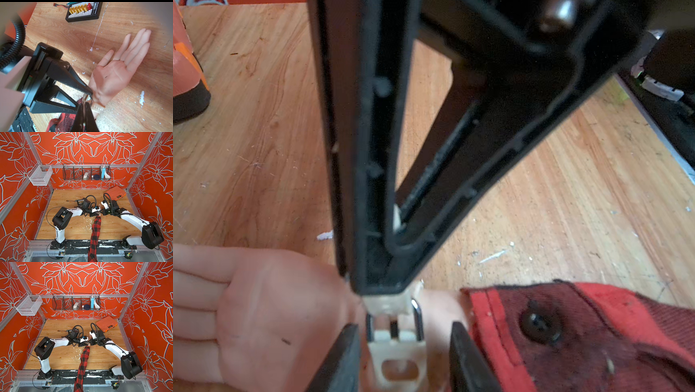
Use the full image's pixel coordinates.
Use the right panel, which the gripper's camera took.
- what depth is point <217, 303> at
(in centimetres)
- 13.2 centimetres from the camera.
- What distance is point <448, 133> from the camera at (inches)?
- I'd estimate 3.0 inches.
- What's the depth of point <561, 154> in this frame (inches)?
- Approximately 10.2 inches.
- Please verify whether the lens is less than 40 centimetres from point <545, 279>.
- yes
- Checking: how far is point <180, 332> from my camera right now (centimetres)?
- Roughly 13.1 centimetres from the viewpoint.
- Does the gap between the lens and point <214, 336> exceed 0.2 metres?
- no
